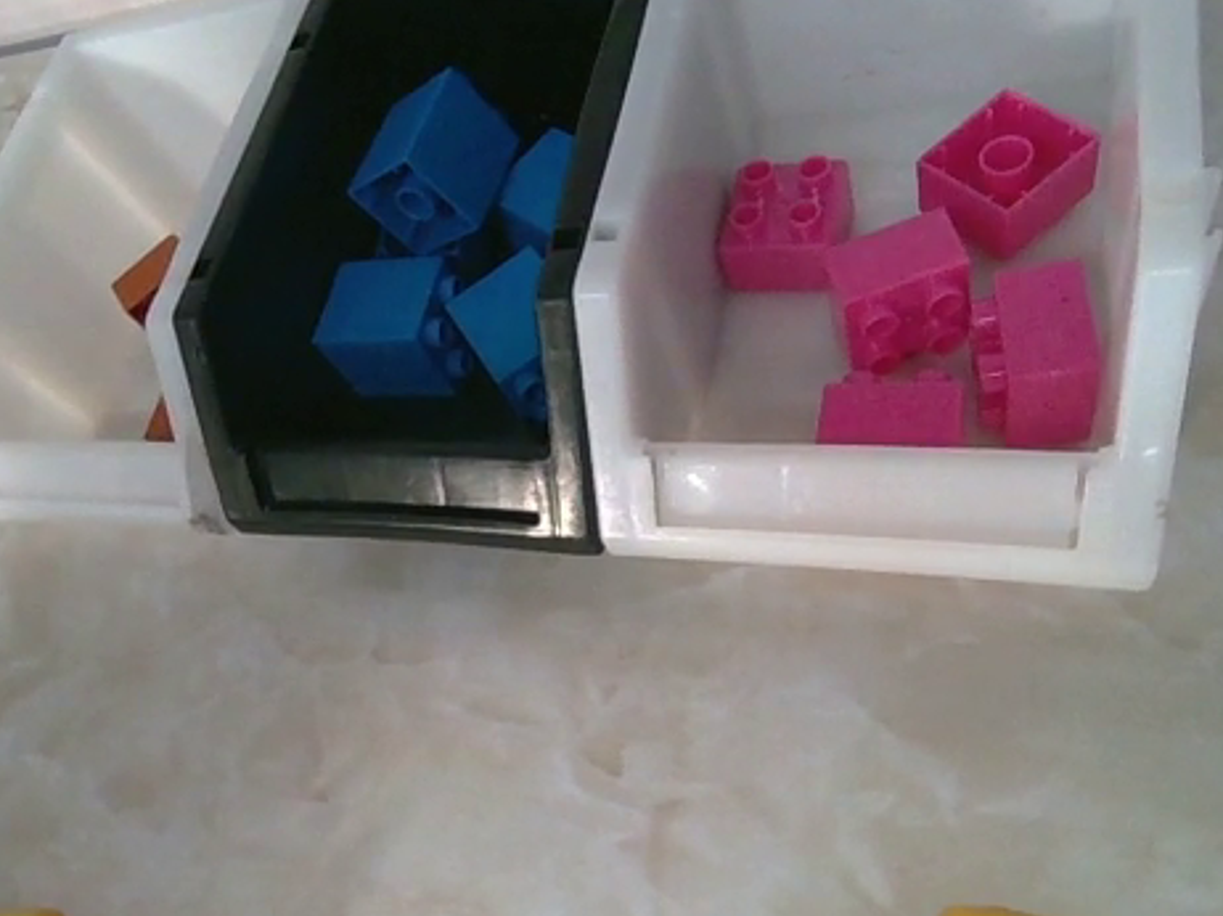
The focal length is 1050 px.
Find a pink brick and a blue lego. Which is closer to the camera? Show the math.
Pink brick: at (1017, 162), depth ≈ 27.4 cm
Blue lego: at (430, 176), depth ≈ 30.5 cm
Compare the depths: 27.4 < 30.5
Closer to the camera: pink brick
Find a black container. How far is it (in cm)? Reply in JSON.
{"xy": [536, 9], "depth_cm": 31.8}
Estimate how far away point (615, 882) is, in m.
0.26
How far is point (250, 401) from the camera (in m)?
0.30
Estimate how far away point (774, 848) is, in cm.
24.4
